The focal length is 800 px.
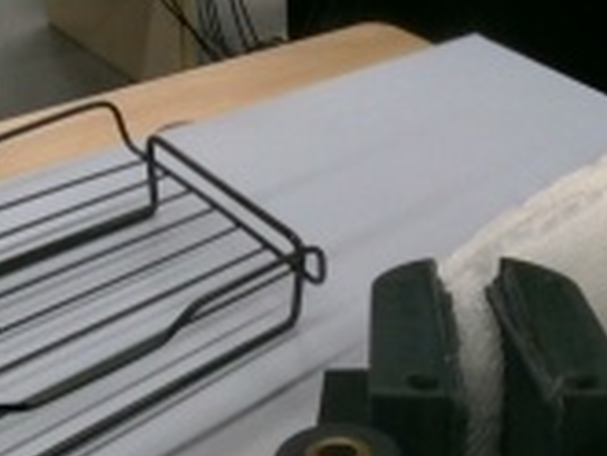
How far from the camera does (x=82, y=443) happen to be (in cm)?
28.8

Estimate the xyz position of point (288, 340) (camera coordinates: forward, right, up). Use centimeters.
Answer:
(33.8, -0.5, -4.8)

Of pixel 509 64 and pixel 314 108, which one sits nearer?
pixel 314 108

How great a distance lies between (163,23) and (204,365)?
4.907 ft

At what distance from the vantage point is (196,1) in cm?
167.5

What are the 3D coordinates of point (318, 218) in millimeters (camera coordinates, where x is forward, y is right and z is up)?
(414, 9, 4)

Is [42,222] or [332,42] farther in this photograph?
[332,42]

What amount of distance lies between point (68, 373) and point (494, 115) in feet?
1.085

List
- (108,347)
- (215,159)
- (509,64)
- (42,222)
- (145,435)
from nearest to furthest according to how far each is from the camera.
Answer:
(145,435)
(108,347)
(42,222)
(215,159)
(509,64)

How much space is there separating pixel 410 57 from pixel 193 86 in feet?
0.538

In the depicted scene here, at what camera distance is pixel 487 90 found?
1.837 ft

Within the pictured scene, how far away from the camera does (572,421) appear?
72mm

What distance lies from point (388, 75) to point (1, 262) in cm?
30.4

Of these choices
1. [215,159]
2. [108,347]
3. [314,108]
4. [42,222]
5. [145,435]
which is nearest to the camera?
[145,435]

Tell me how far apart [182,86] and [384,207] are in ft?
0.657

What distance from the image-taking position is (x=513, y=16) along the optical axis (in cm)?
136.6

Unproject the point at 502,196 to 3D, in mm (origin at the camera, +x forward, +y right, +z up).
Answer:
(442, 112, 17)

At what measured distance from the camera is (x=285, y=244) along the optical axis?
0.397 m

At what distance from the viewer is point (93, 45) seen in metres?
1.977

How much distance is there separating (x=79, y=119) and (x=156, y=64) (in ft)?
4.311

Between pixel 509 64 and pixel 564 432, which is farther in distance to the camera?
pixel 509 64

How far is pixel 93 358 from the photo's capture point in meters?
0.323

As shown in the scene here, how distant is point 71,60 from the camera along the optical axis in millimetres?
1942
